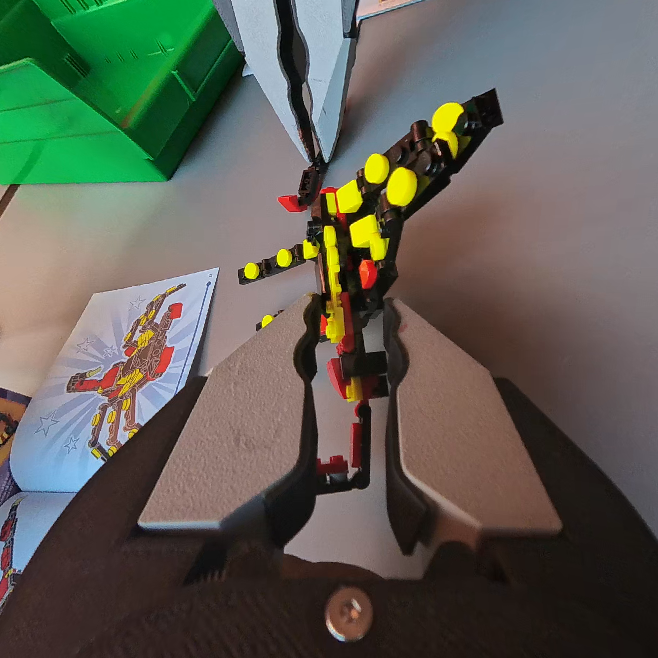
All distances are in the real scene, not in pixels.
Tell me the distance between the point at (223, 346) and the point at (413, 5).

about 29.5 cm

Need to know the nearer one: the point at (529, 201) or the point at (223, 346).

the point at (529, 201)

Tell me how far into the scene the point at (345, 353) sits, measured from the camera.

about 13.3 cm

